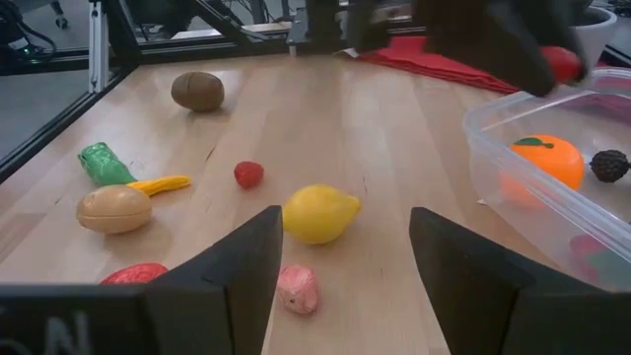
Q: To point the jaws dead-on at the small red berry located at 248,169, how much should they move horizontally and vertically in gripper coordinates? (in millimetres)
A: To line the gripper up with the small red berry located at 248,169 in its own frame, it should move 73 mm to the left and 45 mm down.
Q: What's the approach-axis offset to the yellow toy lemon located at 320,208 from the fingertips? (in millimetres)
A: Something like 107 mm.
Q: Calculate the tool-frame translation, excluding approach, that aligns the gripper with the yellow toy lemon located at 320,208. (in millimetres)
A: Go 7 mm to the left and 46 mm down.
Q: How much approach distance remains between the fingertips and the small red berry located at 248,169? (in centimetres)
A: Looks like 18.7 cm.
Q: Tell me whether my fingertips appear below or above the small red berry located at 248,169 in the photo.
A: In the photo, the fingertips are below the small red berry located at 248,169.
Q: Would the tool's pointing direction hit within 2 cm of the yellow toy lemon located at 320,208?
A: No
